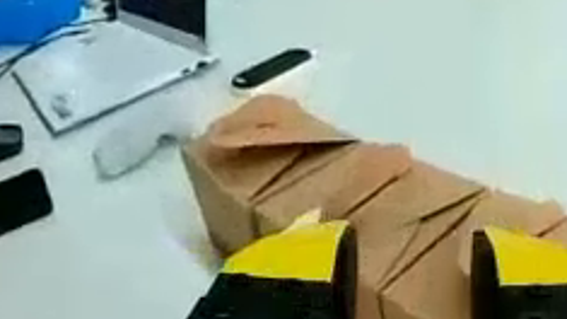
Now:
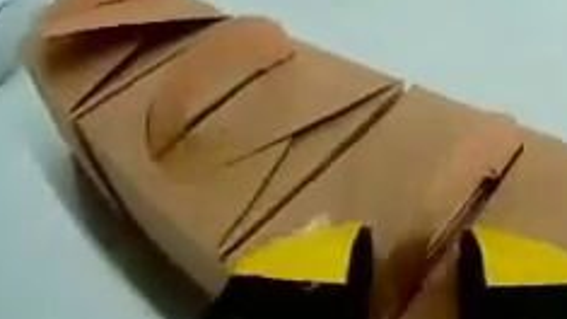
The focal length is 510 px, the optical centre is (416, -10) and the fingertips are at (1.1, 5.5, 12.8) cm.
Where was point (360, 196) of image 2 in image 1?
[462, 255]
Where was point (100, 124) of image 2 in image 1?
[270, 211]
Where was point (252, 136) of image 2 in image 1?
[388, 222]
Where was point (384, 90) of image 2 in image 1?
[477, 193]
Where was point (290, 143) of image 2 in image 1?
[416, 227]
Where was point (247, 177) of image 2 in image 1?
[388, 246]
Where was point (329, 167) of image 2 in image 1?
[441, 240]
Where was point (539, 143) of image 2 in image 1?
out of view
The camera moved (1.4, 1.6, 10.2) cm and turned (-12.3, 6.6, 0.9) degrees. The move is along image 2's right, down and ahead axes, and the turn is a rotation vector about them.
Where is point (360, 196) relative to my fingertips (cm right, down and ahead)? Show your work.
Same point in image 1: (462, 255)
Lens distortion: too large to triangulate
Depth by eye ~ 13.5 cm
Right of the camera ~ -1.6 cm
Down from the camera ~ 5.8 cm
Offset = (right, down, depth) - fingertips = (-1.6, 5.8, 13.5) - (1.1, 5.5, 12.8) = (-2.7, 0.3, 0.7) cm
Is that point where the fingertips would close? maybe
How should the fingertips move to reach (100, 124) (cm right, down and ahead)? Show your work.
Same point in image 1: (270, 211)
Lens distortion: too large to triangulate
Depth by eye ~ 16.4 cm
Right of the camera ~ -12.2 cm
Down from the camera ~ 5.1 cm
Offset = (right, down, depth) - fingertips = (-12.2, 5.1, 16.4) - (1.1, 5.5, 12.8) = (-13.3, -0.4, 3.6) cm
Is that point where the fingertips would close? no
